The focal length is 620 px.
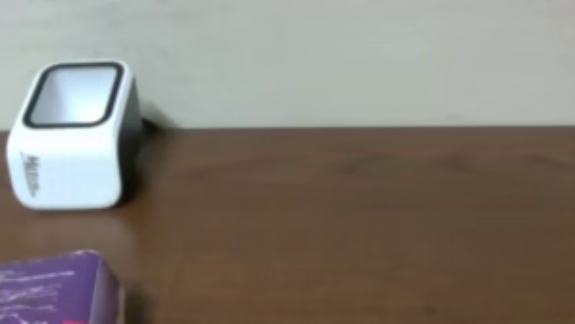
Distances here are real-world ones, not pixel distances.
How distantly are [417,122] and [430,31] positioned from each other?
89mm

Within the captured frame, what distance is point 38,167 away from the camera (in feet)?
1.562

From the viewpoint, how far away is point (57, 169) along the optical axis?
477mm

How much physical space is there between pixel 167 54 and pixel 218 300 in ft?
0.985

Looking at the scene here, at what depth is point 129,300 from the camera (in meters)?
0.389

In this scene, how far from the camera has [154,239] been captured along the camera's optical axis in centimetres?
45.2

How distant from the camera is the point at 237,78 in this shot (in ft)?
2.006

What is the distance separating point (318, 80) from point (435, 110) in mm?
119

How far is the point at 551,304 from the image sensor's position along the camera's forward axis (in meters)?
0.368

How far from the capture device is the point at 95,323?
0.291 meters

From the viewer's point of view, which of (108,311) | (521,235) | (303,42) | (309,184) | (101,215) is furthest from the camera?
(303,42)

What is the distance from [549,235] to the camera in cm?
43.5

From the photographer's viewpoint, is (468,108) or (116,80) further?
(468,108)

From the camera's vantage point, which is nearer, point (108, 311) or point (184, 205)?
point (108, 311)

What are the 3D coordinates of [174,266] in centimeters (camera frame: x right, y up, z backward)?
(-7.8, -7.2, -42.0)

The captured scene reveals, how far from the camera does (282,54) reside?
0.596m

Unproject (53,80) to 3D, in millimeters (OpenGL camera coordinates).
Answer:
(-198, 68, -528)

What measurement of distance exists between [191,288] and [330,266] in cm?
9.4

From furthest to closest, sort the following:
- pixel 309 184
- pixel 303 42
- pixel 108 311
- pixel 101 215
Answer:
pixel 303 42, pixel 309 184, pixel 101 215, pixel 108 311

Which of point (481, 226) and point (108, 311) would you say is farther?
point (481, 226)

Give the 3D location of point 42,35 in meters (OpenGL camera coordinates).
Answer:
(-0.238, 0.122, -0.607)

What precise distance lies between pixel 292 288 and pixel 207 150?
9.11 inches

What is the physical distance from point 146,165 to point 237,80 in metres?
0.124
